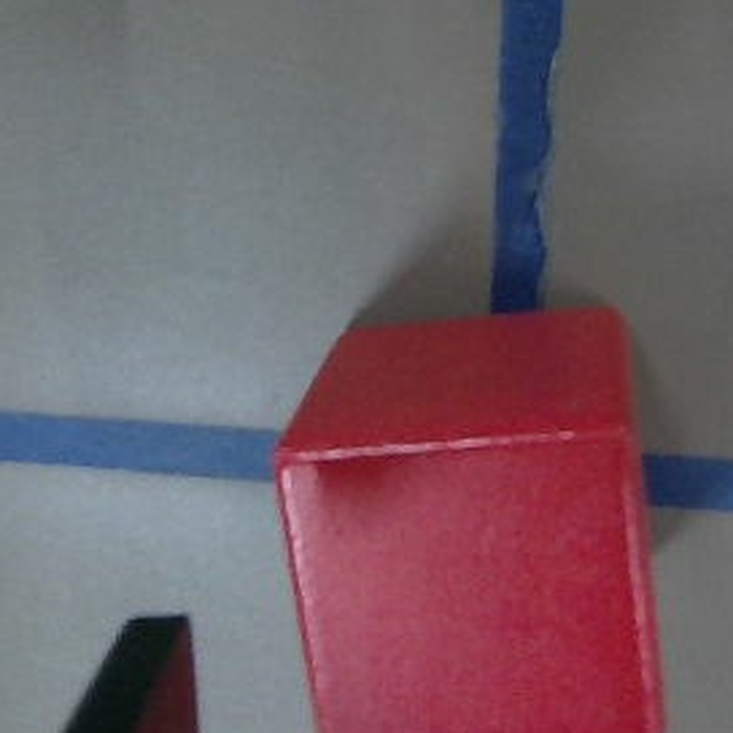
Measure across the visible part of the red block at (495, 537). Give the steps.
Actual span ≈ 4.8 cm
Edge pixels: (292, 555), (644, 524)
Apparent span = √((644 - 292)² + (555 - 524)²) = 353 px
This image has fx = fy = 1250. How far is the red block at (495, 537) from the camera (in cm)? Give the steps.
Distance from the camera = focal length · actual span / apparent span = 1250 · 4.8 / 353 = 17.0 cm
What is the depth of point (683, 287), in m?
0.208
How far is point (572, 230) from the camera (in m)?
0.208
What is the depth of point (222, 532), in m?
0.226
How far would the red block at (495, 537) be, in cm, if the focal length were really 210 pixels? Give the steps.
Distance from the camera = focal length · actual span / apparent span = 210 · 4.8 / 353 = 2.9 cm
